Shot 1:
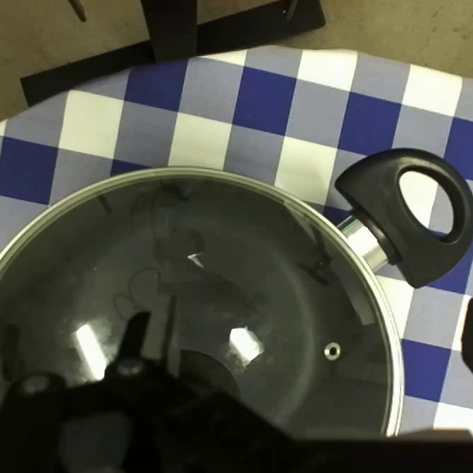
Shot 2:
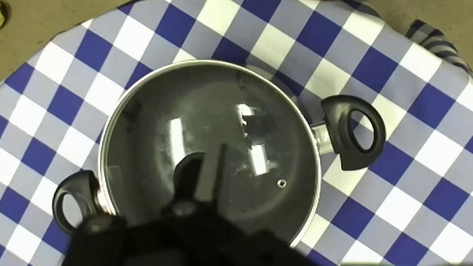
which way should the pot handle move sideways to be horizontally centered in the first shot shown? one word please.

left

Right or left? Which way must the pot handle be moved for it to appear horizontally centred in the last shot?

left

